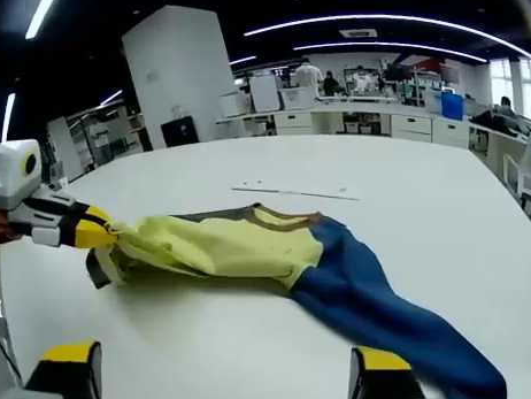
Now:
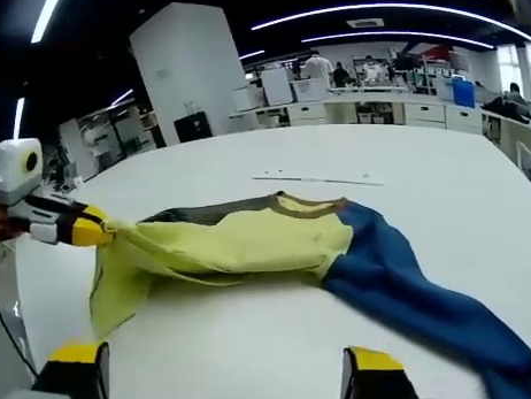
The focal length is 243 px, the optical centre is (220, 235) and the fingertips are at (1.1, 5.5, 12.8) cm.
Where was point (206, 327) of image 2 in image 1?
[185, 331]
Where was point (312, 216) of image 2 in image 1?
[285, 229]
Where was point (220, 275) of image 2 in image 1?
[197, 282]
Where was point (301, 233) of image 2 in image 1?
[274, 245]
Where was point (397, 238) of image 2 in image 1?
[365, 254]
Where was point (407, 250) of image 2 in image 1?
[375, 265]
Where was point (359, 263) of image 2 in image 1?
[325, 278]
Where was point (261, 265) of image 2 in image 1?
[236, 272]
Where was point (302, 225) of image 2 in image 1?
[276, 238]
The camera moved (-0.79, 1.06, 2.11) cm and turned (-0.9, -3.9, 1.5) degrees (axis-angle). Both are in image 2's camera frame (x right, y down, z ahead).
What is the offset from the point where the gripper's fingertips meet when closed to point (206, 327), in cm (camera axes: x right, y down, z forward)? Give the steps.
In image 1: (185, 331)
Lens distortion: small
Corrected for the turn = (185, 331) rotated by (0.9, 3.9, -1.5) degrees = (204, 327)
Shift in x = 204 - 206 = -2 px, too small to triangulate
Estimated depth ≈ 24.0 cm
Right of the camera ≈ -1.4 cm
Down from the camera ≈ 9.6 cm
From the fingertips = (right, down, depth) - fingertips = (-1.4, 9.6, 24.0) - (1.1, 5.5, 12.8) = (-2.5, 4.1, 11.2) cm
Between the fingers? no
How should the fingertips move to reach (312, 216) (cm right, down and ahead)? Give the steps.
In image 1: (285, 229)
Lens distortion: small
Corrected for the turn = (285, 229) rotated by (0.9, 3.9, -1.5) degrees = (303, 223)
Shift in x = 303 - 312 = -9 px, too small to triangulate
Estimated depth ≈ 34.4 cm
Right of the camera ≈ 13.7 cm
Down from the camera ≈ -2.8 cm
From the fingertips = (right, down, depth) - fingertips = (13.7, -2.8, 34.4) - (1.1, 5.5, 12.8) = (12.6, -8.3, 21.6) cm
Between the fingers? no
